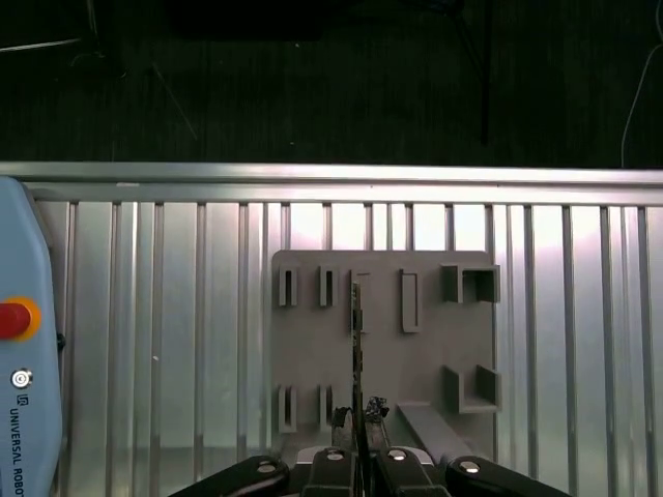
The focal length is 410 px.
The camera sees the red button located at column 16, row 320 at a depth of 32.1 cm.
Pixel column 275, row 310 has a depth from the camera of 37.9 cm.
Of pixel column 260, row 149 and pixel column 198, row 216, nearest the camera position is pixel column 198, row 216.
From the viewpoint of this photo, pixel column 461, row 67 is 124.5 cm away.
